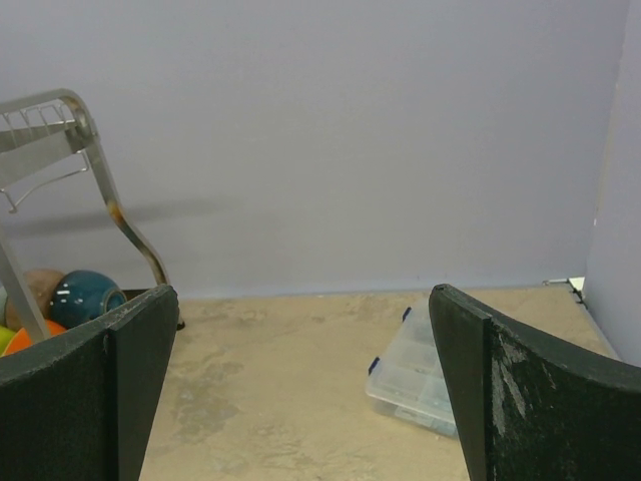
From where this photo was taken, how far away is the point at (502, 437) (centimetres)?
9.7 centimetres

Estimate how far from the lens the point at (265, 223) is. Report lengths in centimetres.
78.4 centimetres

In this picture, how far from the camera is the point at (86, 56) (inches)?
27.6 inches

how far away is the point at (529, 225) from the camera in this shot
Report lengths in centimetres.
72.4 centimetres

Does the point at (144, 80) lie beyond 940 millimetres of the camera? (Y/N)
N

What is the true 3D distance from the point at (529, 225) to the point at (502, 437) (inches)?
27.5 inches

